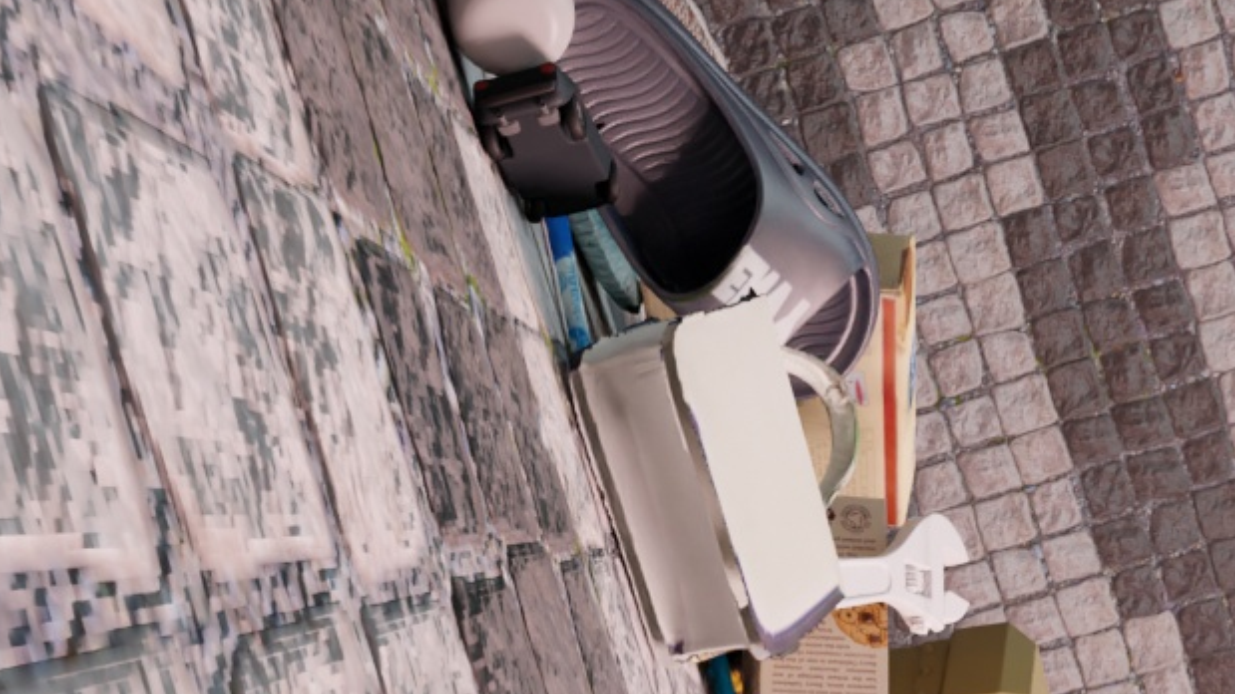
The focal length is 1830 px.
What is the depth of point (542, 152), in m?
0.747
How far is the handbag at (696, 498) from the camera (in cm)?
82.9
